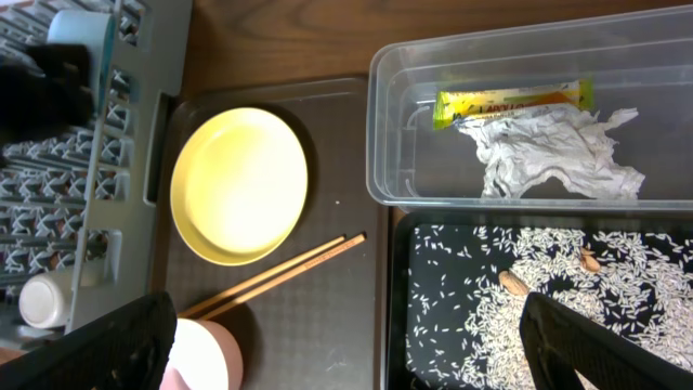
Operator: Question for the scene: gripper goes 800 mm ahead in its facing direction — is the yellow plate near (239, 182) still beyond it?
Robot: No
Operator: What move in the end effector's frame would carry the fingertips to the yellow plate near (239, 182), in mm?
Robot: Left: 128 mm, down: 94 mm and forward: 321 mm
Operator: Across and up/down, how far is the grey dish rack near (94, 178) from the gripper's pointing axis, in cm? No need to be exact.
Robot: Left: 27 cm and down: 7 cm
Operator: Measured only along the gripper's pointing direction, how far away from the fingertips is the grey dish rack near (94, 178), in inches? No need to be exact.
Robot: 11 in
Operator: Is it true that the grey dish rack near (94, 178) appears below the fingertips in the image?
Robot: No
